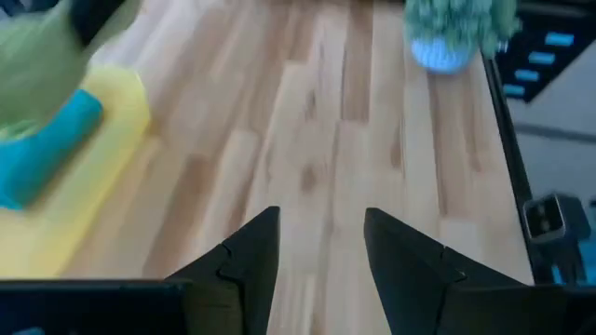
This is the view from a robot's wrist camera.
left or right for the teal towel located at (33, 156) Left
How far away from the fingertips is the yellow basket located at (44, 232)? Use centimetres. About 32 centimetres
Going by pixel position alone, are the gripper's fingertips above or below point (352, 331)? Above
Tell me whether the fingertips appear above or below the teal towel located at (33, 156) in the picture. Below
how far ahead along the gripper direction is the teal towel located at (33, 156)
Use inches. About 7 inches
